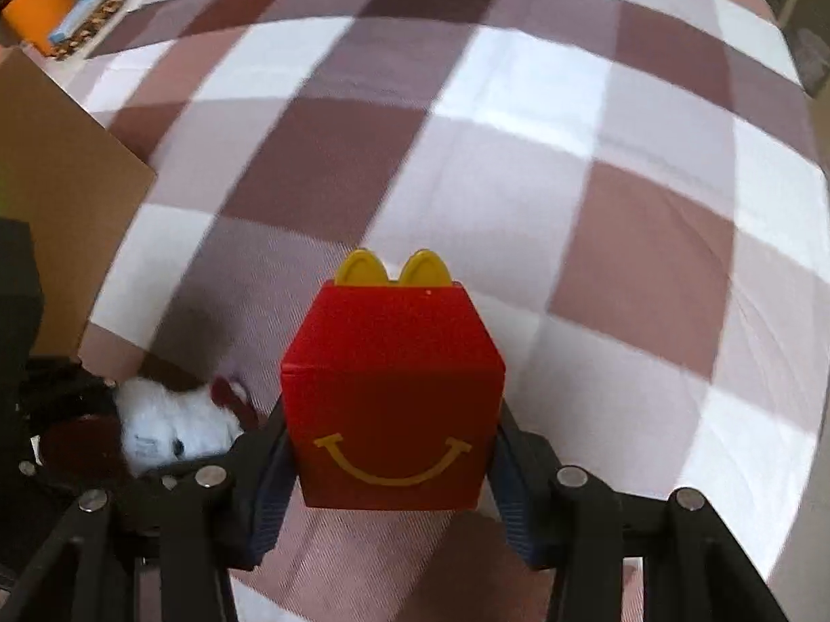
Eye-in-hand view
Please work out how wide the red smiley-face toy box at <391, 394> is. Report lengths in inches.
roughly 2.0 in
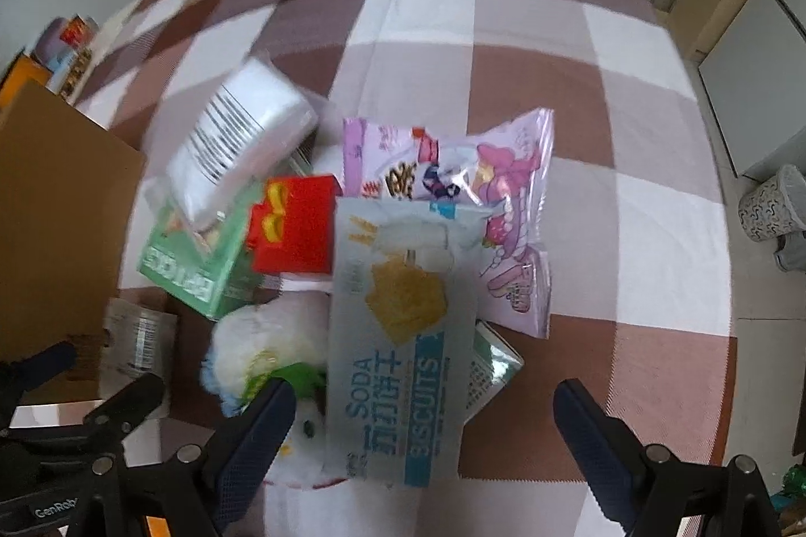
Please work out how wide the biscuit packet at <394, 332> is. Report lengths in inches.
roughly 2.2 in
